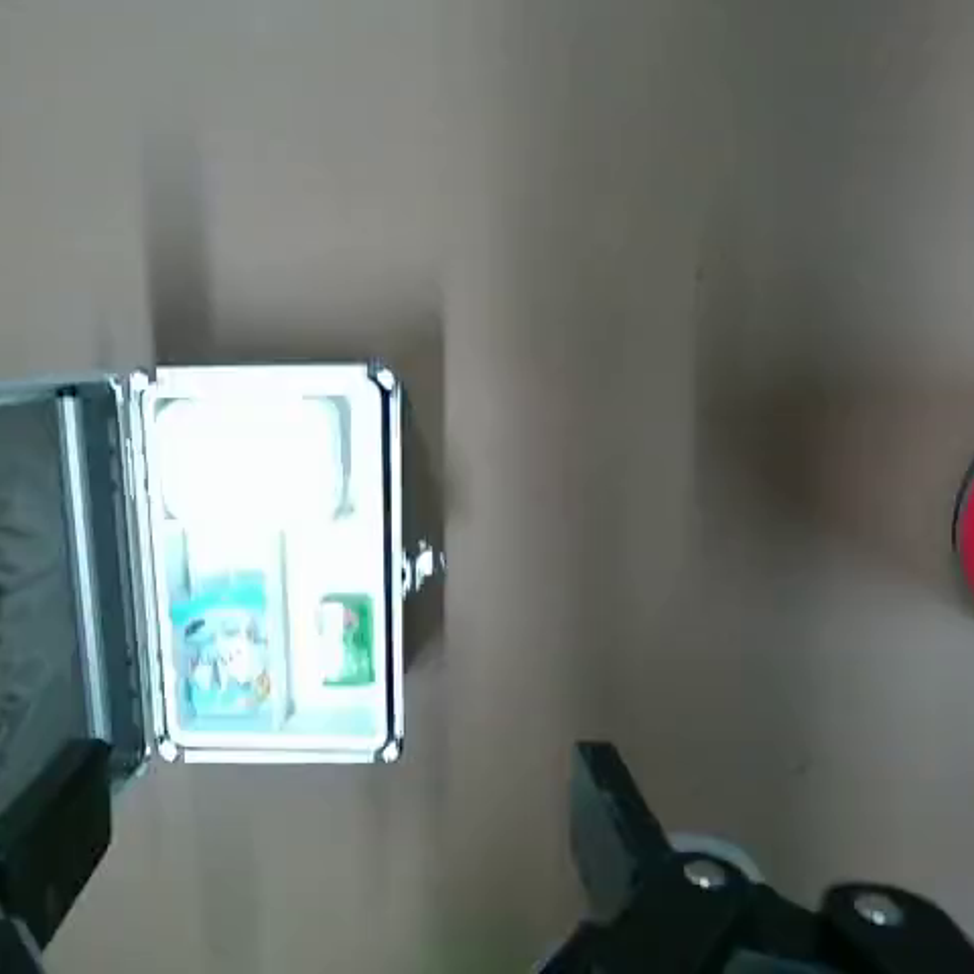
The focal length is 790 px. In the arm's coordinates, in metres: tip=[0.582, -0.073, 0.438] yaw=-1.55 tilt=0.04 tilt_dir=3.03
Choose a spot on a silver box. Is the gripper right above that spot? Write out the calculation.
Silver box: pixel (266, 559)
Spot straight below the gripper: (385, 488)
Offset right in the picture: about -0.079 m
Offset up in the picture: about -0.048 m
Picture right, in the arm's axes = (cos(yaw), sin(yaw)) = (cos(-1.55), sin(-1.55)) = (0.021, -1.000)
Picture up, in the arm's axes = (-sin(yaw), cos(yaw)) = (1.000, 0.021)
Move = offset right * picture right + offset up * picture up = -0.079 * (0.021, -1.000) + (-0.048) * (1.000, 0.021) = (-0.050, 0.078) m
Goal = tip + move = (0.582, -0.073) + (-0.050, 0.078) = (0.532, 0.005) m
Length of the move = sqrt((-0.050)^2 + 0.078^2) = 0.093 m
Lined up (within 0.02 m)? 0.093 >= 0.02, so no
